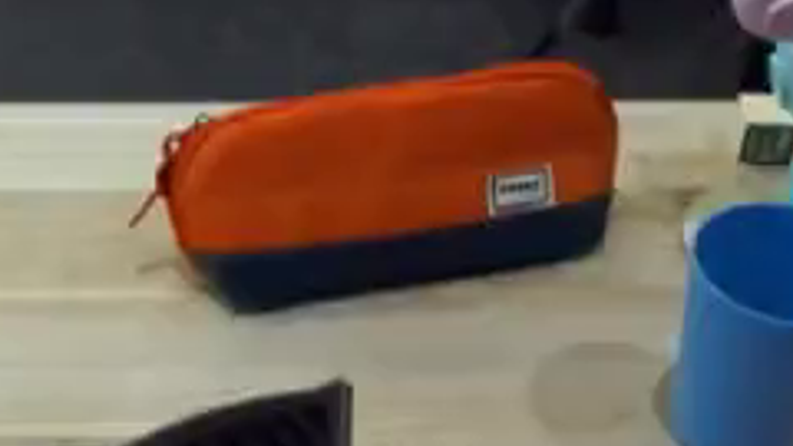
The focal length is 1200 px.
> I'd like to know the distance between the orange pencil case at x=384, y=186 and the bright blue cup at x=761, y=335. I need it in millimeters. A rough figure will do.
201 mm
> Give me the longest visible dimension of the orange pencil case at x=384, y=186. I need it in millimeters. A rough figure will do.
230 mm
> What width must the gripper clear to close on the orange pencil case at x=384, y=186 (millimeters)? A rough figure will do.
102 mm
